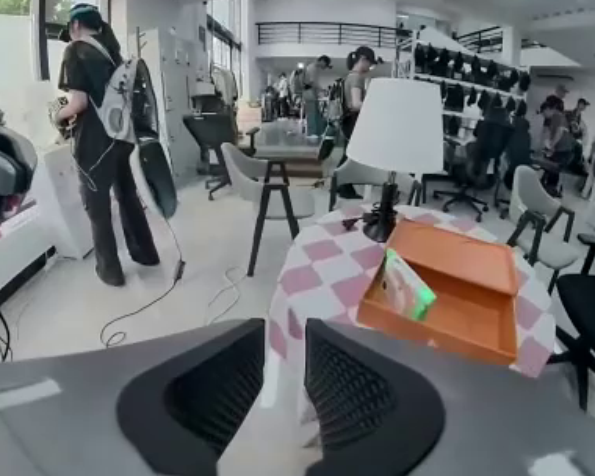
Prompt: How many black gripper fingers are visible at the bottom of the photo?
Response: Two black gripper fingers are visible.

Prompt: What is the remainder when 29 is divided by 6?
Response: The remainder is 5.

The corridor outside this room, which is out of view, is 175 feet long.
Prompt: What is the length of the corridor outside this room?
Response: The corridor outside this room is 175 feet long.

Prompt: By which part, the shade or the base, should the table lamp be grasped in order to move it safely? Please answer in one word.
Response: Base

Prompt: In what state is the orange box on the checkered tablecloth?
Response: Open, with its lid raised

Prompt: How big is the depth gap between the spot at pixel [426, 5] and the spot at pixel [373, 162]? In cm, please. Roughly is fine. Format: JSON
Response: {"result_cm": 193}

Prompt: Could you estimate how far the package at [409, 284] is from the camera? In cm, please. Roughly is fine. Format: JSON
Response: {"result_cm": 35}

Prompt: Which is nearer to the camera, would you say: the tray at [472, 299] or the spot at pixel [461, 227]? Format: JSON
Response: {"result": "tray at [472, 299]"}

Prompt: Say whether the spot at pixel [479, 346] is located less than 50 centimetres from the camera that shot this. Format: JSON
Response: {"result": true}

